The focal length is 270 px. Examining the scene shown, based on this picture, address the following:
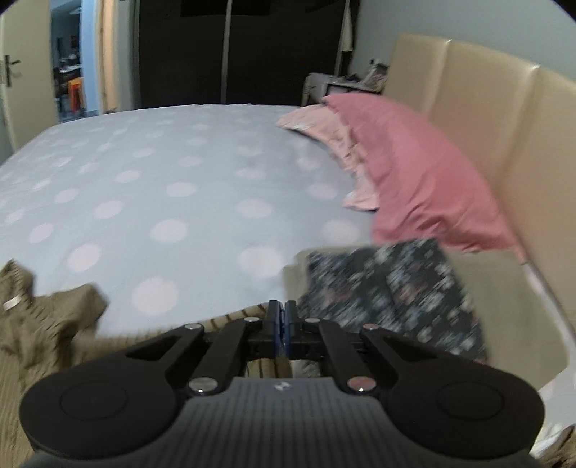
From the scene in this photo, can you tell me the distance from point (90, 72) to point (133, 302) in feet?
11.46

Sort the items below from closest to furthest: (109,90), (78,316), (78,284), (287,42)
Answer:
(78,316), (78,284), (287,42), (109,90)

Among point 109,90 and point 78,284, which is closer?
point 78,284

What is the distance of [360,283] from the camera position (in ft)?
0.94

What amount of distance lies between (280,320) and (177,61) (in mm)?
2211

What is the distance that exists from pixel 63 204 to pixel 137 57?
179.9 centimetres

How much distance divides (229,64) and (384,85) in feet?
3.83

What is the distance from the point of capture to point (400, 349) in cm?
7.7

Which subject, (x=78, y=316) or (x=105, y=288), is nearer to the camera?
(x=78, y=316)

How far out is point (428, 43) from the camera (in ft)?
2.65

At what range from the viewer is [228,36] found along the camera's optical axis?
1.52 m

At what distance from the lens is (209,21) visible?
1.41 m

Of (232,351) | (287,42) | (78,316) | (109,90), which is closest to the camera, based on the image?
(232,351)

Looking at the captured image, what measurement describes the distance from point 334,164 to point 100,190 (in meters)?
0.63

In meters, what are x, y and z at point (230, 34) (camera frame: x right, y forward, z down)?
(-0.427, 1.519, -1.536)

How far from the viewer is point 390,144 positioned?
1.844 ft

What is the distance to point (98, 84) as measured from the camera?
2.22m

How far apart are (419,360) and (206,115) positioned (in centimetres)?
112.7

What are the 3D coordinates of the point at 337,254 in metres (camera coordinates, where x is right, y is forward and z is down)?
(0.056, 0.300, 0.014)

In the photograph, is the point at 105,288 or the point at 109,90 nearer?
the point at 105,288

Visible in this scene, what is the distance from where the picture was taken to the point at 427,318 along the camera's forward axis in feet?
0.86

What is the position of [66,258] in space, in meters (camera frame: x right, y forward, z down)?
(-0.399, 0.362, 0.029)

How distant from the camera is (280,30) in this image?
154.8 centimetres
